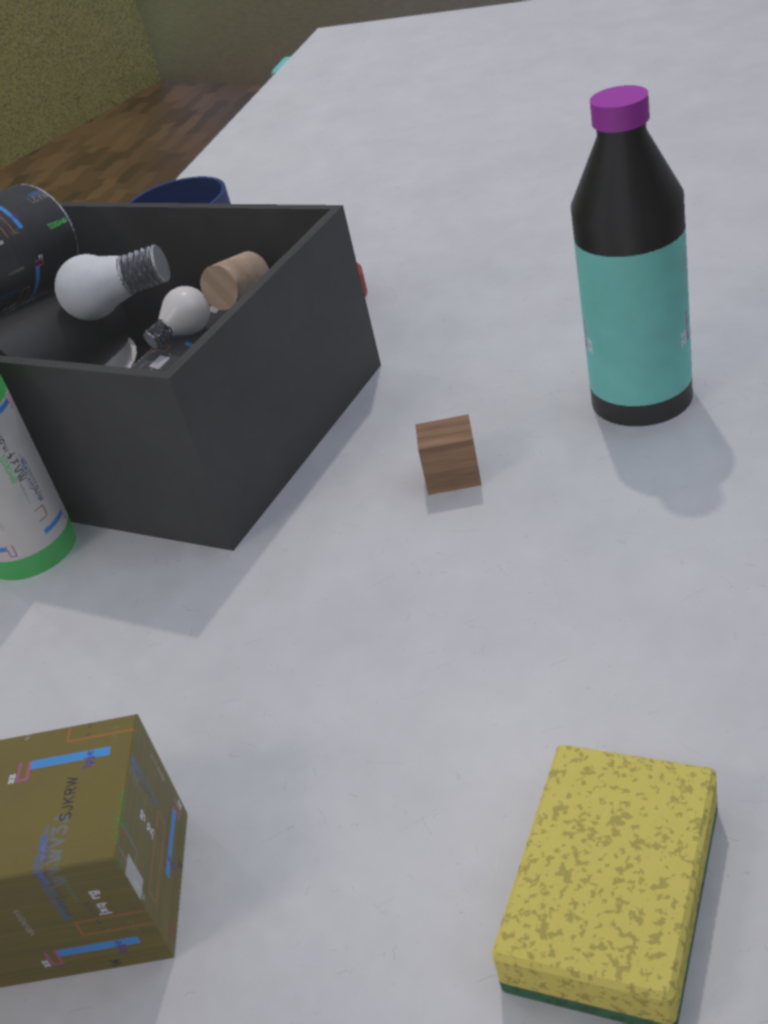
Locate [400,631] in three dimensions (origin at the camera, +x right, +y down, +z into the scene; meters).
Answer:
(0.008, 0.061, 0.588)

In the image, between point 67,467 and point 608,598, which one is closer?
point 608,598

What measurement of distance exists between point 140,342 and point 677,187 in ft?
1.45

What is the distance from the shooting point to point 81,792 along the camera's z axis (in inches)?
17.79

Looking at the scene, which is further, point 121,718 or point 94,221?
point 94,221

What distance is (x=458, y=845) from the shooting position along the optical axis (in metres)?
0.48

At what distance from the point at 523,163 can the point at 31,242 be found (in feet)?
1.52

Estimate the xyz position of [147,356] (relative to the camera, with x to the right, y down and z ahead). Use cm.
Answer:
(-15.3, -10.0, 74.0)

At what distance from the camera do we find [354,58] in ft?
4.47

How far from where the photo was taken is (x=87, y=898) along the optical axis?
1.437ft

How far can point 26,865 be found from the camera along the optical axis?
429 millimetres

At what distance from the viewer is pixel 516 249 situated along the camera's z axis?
894mm

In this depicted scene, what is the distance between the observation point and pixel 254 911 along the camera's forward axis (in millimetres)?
476

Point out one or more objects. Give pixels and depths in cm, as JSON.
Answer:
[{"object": "block", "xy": [448, 454], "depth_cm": 65.5}, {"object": "sponge", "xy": [610, 886], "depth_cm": 42.4}]

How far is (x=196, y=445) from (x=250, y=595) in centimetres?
8.8

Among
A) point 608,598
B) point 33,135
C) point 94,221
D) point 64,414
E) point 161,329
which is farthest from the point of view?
point 33,135

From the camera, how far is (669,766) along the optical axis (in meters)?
0.46

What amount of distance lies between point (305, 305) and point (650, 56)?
0.66 meters
